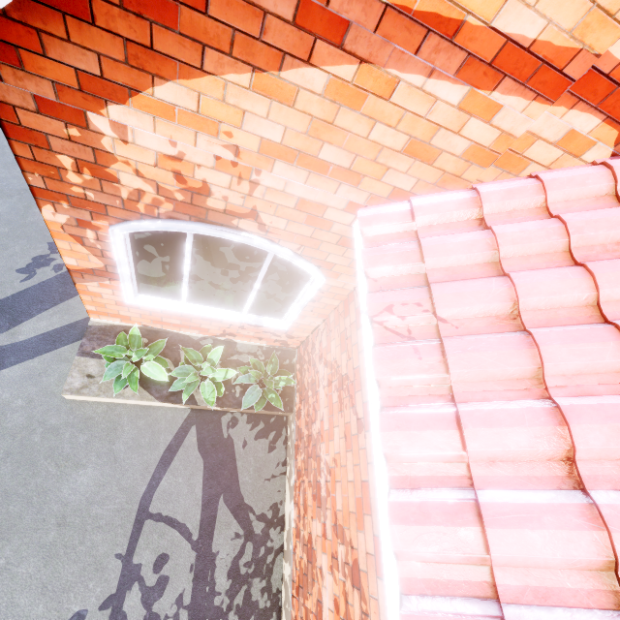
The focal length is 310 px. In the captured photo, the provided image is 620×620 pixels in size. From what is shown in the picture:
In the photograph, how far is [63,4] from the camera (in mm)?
1413

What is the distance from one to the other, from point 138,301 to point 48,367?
1565mm

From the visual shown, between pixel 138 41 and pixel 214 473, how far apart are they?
14.3 feet

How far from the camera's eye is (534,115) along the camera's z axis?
1837 mm

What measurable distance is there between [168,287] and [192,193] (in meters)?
1.51

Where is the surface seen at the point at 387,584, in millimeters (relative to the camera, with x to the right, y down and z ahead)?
(365, 1300, 1468)

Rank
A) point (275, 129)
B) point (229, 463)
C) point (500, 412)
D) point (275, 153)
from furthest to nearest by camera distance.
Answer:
point (229, 463) > point (275, 153) > point (275, 129) > point (500, 412)

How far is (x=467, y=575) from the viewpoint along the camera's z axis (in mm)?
1306

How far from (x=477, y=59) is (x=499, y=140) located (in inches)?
21.9

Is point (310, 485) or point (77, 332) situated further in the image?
point (77, 332)

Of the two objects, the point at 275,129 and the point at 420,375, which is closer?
the point at 420,375

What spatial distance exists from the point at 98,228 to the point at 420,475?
9.89 ft

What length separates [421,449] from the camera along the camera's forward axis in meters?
1.51

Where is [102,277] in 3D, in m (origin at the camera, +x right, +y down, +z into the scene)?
(-2.20, -0.34, 3.29)

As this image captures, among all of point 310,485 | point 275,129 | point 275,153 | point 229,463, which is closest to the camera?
point 275,129

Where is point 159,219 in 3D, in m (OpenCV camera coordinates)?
(-1.24, -0.75, 2.55)

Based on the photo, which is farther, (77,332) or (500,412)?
(77,332)

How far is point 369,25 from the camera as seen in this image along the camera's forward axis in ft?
4.84

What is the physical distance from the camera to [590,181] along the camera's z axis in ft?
6.41

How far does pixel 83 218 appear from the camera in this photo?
2553 mm

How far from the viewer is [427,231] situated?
2170mm

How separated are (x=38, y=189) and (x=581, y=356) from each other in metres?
3.61

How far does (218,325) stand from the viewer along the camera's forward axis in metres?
4.27
